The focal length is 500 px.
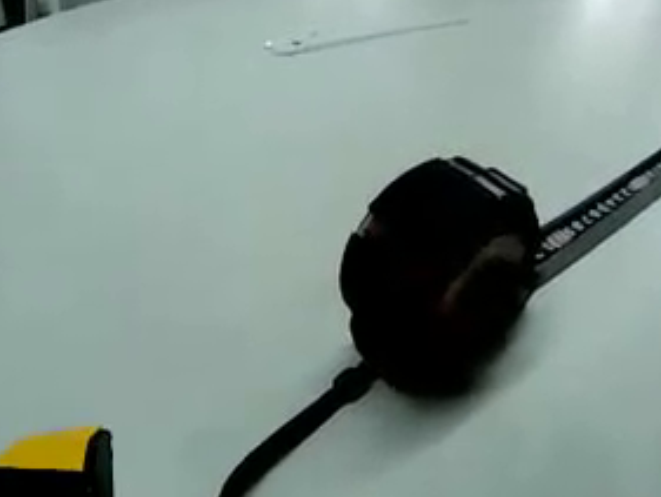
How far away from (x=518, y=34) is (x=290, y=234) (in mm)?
522

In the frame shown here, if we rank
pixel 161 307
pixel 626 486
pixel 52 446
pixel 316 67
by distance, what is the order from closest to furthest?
pixel 52 446, pixel 626 486, pixel 161 307, pixel 316 67

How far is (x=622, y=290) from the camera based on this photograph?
0.248m

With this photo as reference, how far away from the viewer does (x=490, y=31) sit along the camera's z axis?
62.1 cm

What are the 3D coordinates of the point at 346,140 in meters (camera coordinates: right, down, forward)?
(0.012, -0.085, 0.386)

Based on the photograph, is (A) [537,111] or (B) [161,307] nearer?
(B) [161,307]

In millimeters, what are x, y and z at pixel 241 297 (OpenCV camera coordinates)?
(-48, 26, 263)

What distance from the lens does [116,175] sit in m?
0.364

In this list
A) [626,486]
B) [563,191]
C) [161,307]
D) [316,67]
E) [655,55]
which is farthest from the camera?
[655,55]

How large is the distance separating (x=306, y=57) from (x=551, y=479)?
0.493m

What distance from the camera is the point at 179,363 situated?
9.11 inches

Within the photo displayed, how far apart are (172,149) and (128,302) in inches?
6.56

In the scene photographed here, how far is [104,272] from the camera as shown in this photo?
281mm

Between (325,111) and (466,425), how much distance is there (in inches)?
12.08

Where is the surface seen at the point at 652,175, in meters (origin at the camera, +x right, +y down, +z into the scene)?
(0.240, -0.053, 0.313)

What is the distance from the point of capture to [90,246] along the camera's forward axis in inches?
11.85

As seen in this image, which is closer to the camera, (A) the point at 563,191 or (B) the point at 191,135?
(A) the point at 563,191

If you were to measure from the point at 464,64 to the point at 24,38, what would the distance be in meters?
0.803

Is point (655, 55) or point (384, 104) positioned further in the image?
point (655, 55)

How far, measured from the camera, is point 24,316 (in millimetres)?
257

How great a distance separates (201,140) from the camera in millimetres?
397

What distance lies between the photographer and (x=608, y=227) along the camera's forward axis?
28.0 centimetres

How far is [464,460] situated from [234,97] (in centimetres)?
38.9
